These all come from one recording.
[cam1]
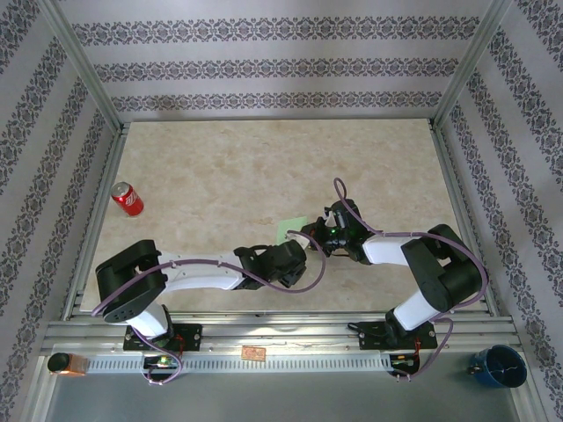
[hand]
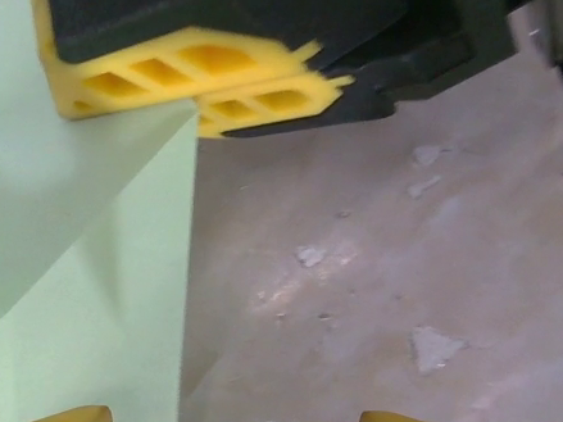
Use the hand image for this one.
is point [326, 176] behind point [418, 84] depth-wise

yes

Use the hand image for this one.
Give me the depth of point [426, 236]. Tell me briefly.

Somewhere near 15.2 centimetres.

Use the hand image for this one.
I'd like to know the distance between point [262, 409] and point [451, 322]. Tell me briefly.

About 5.9 centimetres, straight-line.

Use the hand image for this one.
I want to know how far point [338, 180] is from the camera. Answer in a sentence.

Its depth is about 15.5 centimetres.

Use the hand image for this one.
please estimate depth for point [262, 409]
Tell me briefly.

Close to 13.5 centimetres.

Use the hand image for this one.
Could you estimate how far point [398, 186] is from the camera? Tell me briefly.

15.6 centimetres from the camera.

